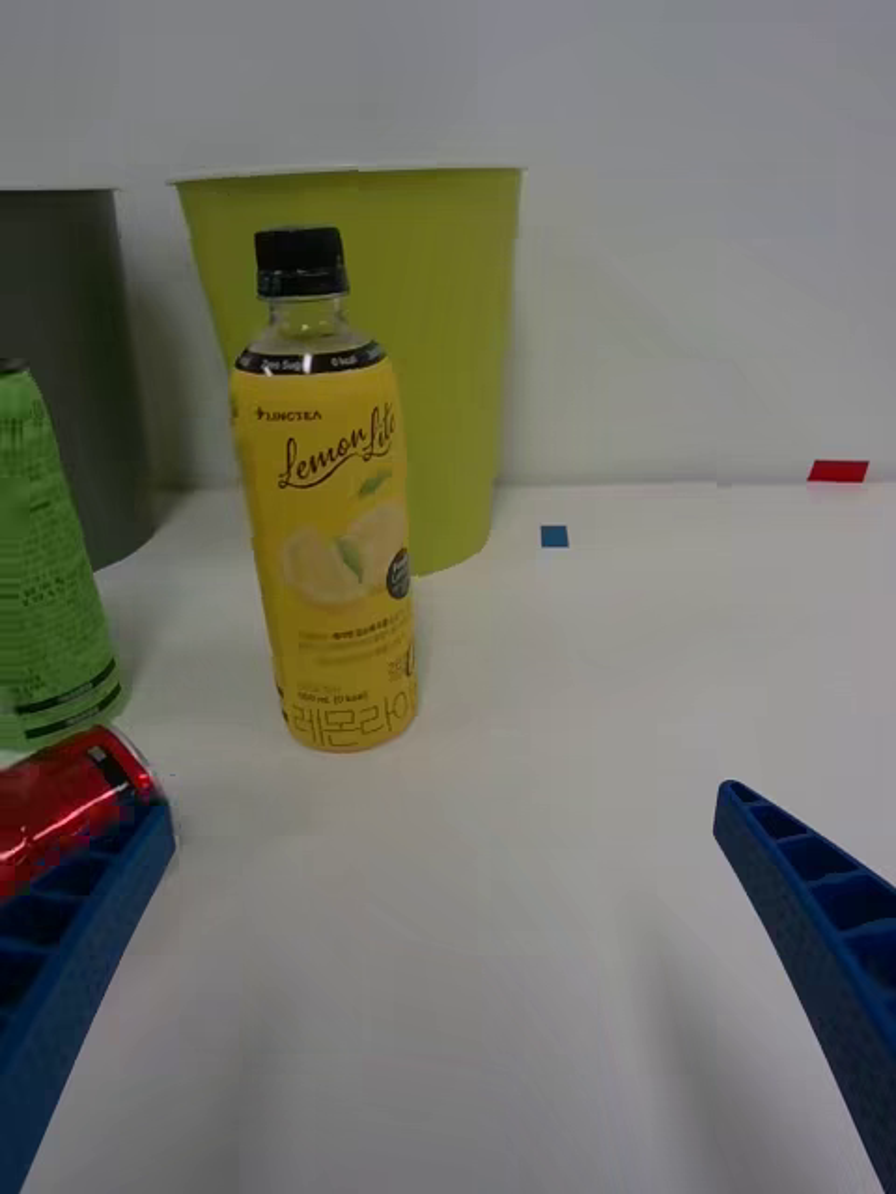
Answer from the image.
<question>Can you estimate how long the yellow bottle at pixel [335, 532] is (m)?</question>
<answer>0.206</answer>
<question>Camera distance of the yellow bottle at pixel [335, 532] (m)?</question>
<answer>0.269</answer>
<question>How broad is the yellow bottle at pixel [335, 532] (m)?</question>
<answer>0.061</answer>
